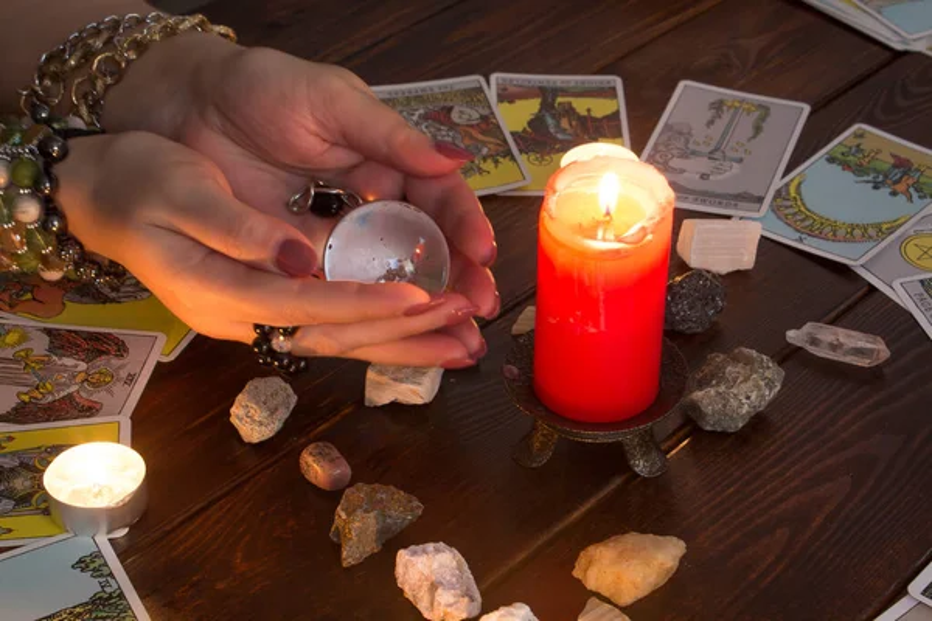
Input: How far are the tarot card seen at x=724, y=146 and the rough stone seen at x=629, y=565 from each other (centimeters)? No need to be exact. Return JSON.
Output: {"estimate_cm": 32}
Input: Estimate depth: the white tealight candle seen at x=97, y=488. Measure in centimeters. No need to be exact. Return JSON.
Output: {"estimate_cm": 75}
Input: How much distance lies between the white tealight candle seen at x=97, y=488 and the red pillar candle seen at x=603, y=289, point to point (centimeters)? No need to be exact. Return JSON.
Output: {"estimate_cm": 22}
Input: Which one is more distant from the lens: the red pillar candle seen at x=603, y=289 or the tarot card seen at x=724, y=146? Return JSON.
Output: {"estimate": "tarot card"}
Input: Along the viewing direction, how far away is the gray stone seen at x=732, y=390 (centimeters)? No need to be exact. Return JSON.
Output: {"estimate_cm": 76}
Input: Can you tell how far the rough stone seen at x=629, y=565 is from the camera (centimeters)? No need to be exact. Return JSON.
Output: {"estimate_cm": 70}
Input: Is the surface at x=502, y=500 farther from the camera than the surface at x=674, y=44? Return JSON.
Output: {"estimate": false}
